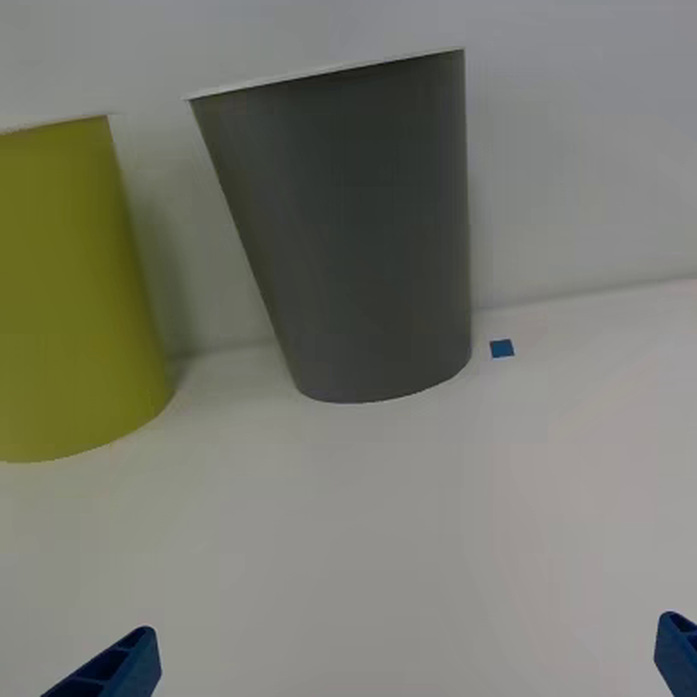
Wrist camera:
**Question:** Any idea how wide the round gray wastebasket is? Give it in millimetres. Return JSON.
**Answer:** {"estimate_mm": 165}

